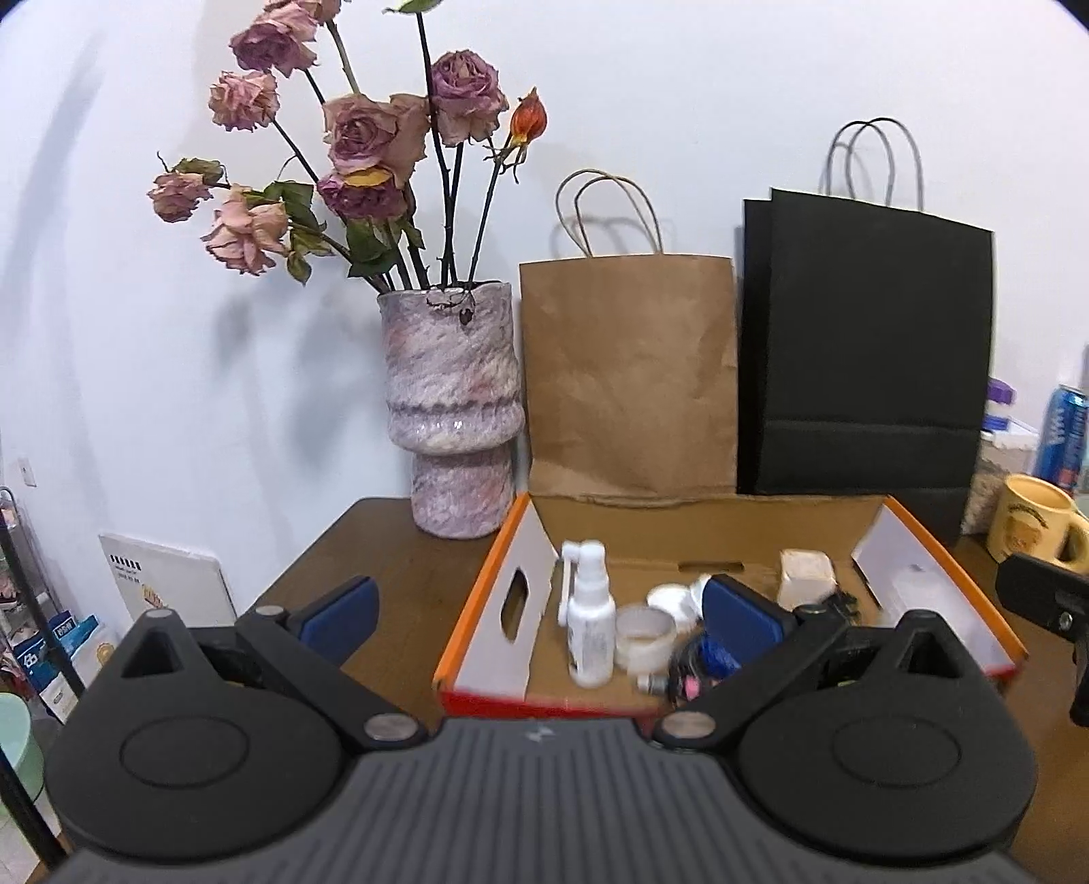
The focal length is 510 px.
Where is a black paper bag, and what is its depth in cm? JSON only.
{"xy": [864, 360], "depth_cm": 37.9}
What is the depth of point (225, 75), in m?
0.30
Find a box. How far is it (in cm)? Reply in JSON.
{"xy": [504, 658], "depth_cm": 28.9}
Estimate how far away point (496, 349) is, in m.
0.45
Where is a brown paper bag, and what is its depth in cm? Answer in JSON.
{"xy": [629, 342], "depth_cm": 45.9}
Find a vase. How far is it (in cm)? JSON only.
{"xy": [451, 372], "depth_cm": 42.8}
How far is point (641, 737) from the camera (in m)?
0.06
